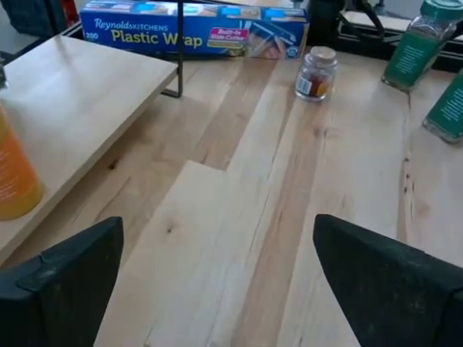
From the viewpoint of someone looking back toward the camera, is the small jar at pixel (317,68) on their left or right?
Answer: Left.
If a sheet were pulled sideways across the picture so it covered the green-lidded spice jar at pixel (431,28) before the small jar at pixel (317,68), which side would it come from, left or right?
Answer: Right.
